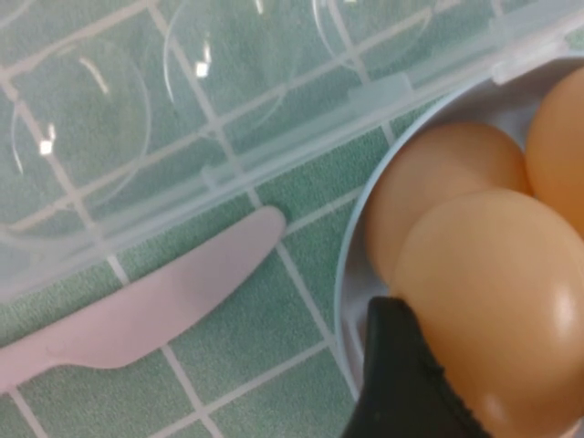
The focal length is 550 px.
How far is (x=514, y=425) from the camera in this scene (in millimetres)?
108

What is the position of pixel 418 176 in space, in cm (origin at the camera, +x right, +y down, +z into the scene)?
(3.4, -1.3, 15.3)

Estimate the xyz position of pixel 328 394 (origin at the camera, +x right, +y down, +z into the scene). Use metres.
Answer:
(0.012, 0.059, 0.194)

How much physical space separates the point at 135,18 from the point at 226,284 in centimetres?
8.8

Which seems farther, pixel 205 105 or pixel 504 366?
pixel 205 105

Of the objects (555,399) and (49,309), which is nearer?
(555,399)

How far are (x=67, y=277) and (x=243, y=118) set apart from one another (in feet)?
0.25

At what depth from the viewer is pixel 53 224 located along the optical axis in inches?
7.00

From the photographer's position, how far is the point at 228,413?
19.1 cm

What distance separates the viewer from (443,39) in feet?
0.60

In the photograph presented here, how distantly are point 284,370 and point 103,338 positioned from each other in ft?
0.20

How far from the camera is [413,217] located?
5.84 inches

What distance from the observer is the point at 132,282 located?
182 mm

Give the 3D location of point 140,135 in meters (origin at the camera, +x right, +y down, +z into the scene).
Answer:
(-0.049, -0.028, 0.177)

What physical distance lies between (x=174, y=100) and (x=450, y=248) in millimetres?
103

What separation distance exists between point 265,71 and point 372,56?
1.39 inches

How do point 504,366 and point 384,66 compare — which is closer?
point 504,366

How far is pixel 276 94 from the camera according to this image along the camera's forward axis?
18.0 centimetres

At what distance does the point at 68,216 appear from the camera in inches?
7.03

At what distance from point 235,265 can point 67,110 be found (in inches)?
2.82

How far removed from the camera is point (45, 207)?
178 mm
